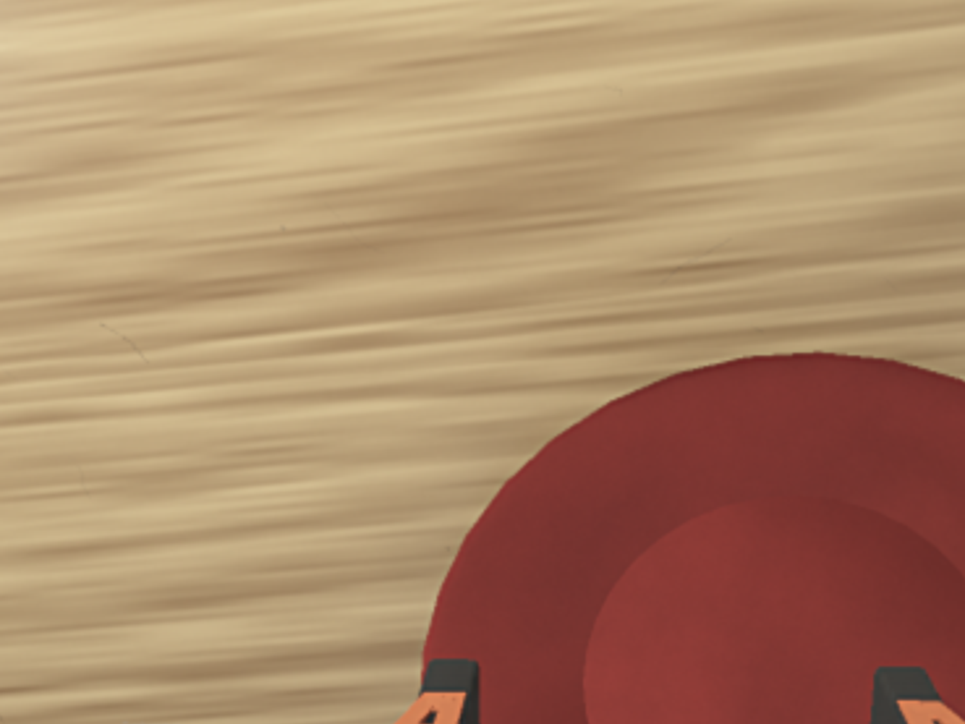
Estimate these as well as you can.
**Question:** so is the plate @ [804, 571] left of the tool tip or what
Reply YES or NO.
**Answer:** NO

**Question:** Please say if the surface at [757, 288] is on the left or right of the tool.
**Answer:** right

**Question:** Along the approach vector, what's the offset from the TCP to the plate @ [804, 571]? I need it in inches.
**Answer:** 3.7

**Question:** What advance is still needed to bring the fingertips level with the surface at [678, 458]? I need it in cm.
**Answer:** 8.8

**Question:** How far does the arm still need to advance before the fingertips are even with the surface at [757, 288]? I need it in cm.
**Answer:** 10.0

